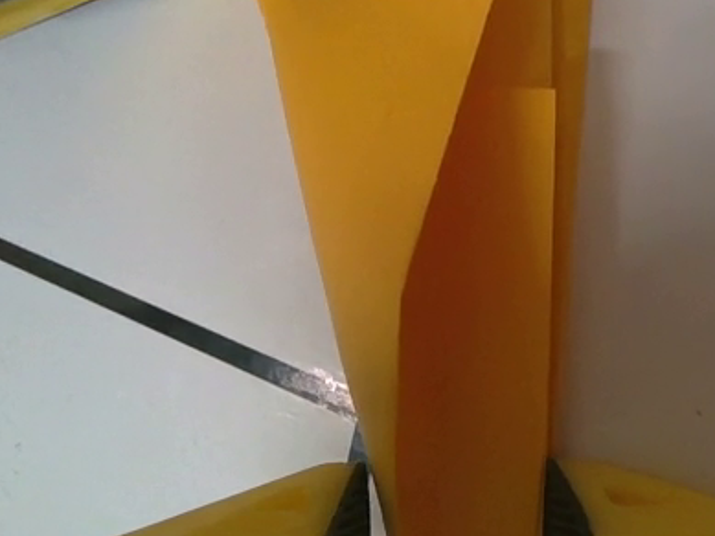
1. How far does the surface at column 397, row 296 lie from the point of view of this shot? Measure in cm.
roughly 9.1 cm
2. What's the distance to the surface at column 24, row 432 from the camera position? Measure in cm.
roughly 14.2 cm
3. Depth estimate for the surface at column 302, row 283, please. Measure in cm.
roughly 10.8 cm
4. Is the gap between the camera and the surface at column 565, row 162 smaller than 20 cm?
yep
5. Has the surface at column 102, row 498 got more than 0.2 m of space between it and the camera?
nope
